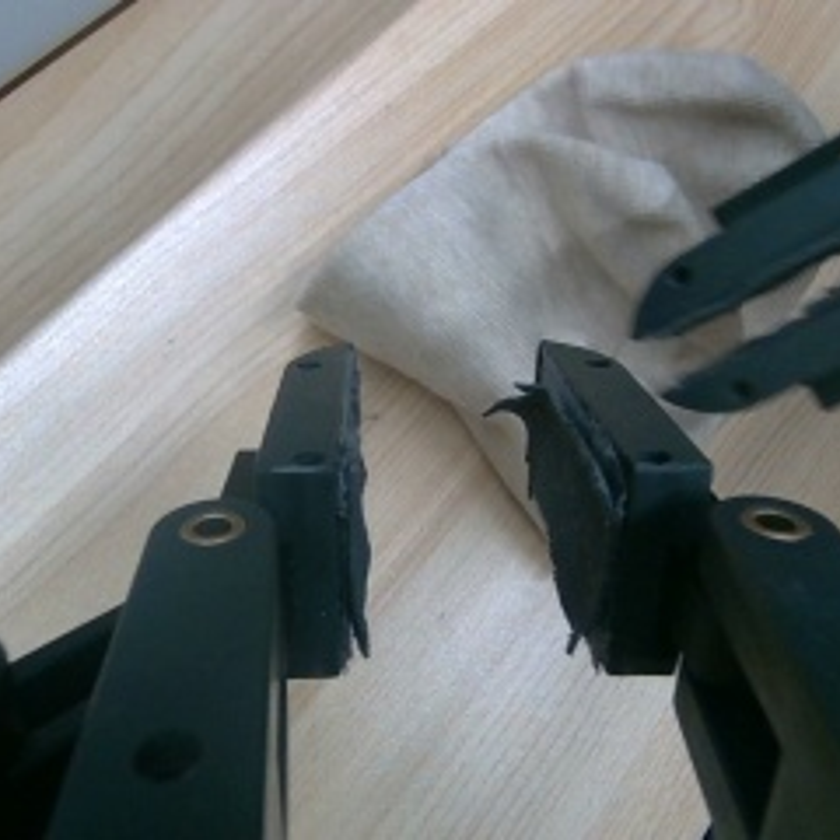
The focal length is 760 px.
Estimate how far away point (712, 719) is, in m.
0.072
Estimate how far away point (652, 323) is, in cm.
11.2
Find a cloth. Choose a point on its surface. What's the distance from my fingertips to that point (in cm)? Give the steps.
Where the fingertips would meet: pixel (425, 387), depth: about 10.8 cm
Cloth: pixel (509, 253), depth: about 16.1 cm
Forward = object depth - fingertip depth = 16.1 - 10.8 = 5.3 cm
Right of the fingertips: about 2.0 cm
Down from the fingertips: about -3.1 cm
Straight-line distance = sqrt(forward^2 + right^2 + down^2) = sqrt(5.3^2 + 2.0^2 + (-3.1)^2) = 6.5 cm
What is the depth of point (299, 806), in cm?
14.4
